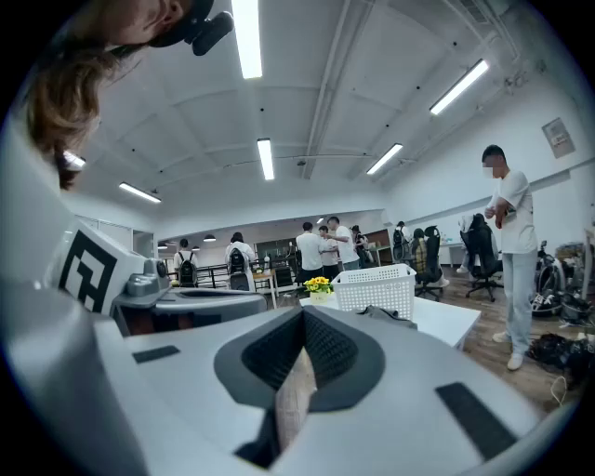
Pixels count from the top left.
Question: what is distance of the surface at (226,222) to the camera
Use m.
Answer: 4.02

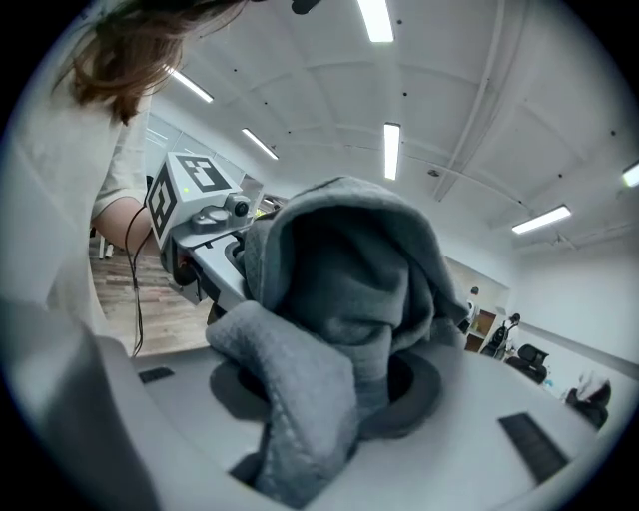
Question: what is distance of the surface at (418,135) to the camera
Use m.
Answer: 2.00

